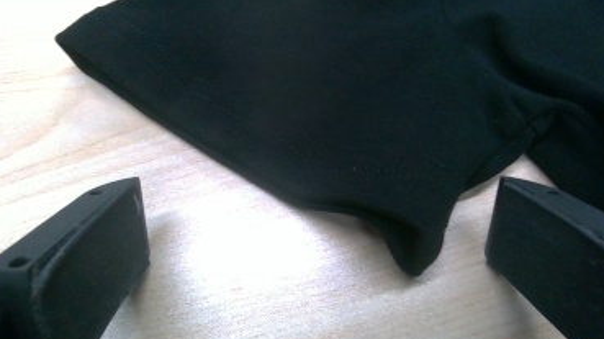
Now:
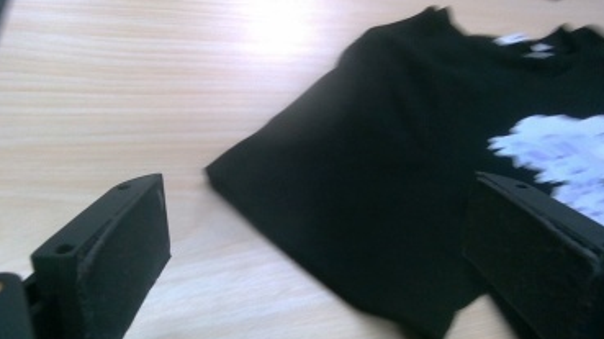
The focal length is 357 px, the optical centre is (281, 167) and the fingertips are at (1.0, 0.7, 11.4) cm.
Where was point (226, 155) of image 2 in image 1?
[97, 20]
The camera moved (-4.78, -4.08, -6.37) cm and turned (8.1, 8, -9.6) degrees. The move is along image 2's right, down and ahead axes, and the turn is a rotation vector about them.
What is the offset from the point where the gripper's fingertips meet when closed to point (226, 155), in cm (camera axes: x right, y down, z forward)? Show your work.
Match in image 1: (97, 20)
Lens distortion: small
With the camera's turn undone = (97, 20) rotated by (-8.1, -8, 9.6) degrees = (66, 34)
Shift in x = 66 − 226 = -160 px
Pixels from centre = 66 − 281 = -215 px
Depth = (focal length × move right − pixels from centre × move ahead) / shift = (357 × (-4.78) − (-215) × (-6.37)) / (-160) = (-1706.46 − 1369.55) / (-160) = -3076.01 / (-160) = 19.2 cm
Right of the camera = (x − centre x) × depth / focal length = (226 − 281) × 19.2 / 357 = -3.0 cm
Down from the camera = (y − centre y) × depth / focal length = (155 − 167) × 19.2 / 357 = -0.6 cm
Offset = (right, down, depth) − fingertips = (-3.0, -0.6, 19.2) − (1.0, 0.7, 11.4) = (-4.0, -1.3, 7.8) cm
Is that point where the fingertips would close? no
